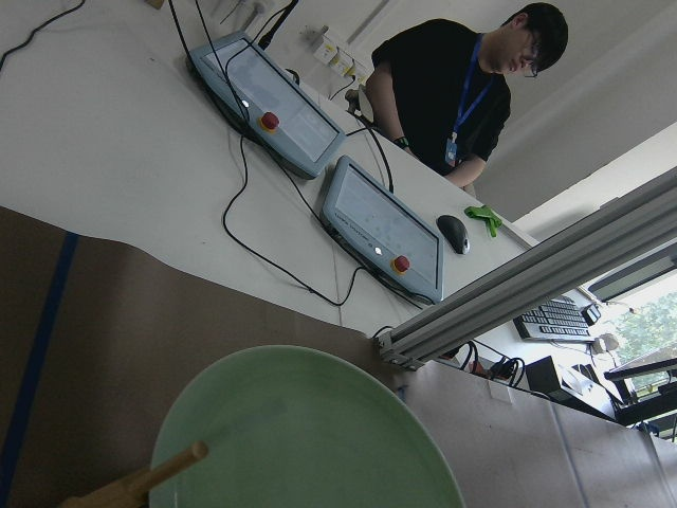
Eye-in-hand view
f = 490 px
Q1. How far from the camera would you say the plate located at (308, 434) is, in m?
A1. Approx. 0.295 m.

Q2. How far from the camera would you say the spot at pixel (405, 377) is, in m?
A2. Approx. 0.631 m.

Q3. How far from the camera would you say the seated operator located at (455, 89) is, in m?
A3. Approx. 1.597 m.

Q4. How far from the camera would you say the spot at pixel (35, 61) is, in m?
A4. Approx. 0.627 m.

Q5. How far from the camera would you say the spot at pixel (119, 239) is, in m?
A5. Approx. 0.580 m.

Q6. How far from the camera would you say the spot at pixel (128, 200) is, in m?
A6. Approx. 0.617 m.

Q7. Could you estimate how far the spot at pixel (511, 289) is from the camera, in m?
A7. Approx. 0.505 m.

